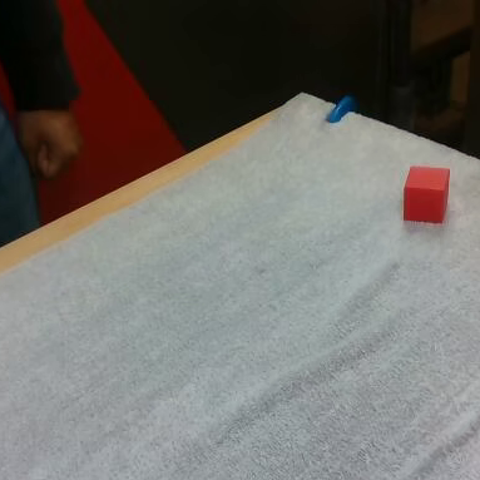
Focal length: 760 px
The red cube width?
[a] 72 millimetres
[b] 9 millimetres
[c] 36 millimetres
[d] 18 millimetres
[c] 36 millimetres

How far does the camera sit from the red cube?
[a] 652 millimetres
[b] 978 millimetres
[c] 1468 millimetres
[a] 652 millimetres

